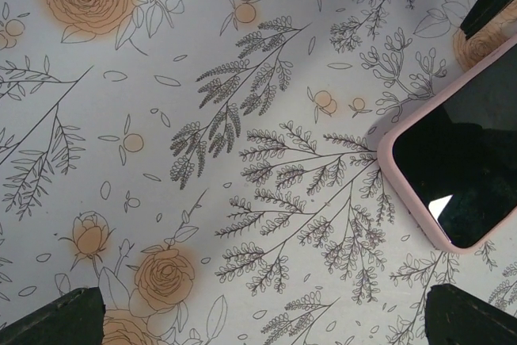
**Question:** Swiping the phone toward the gripper: right or left, from the camera's view?
**Answer:** Left.

**Question:** To reach the pink case at x=393, y=174 from the image centre, should the gripper move towards or away from the image's left edge?
**Answer:** Away from.

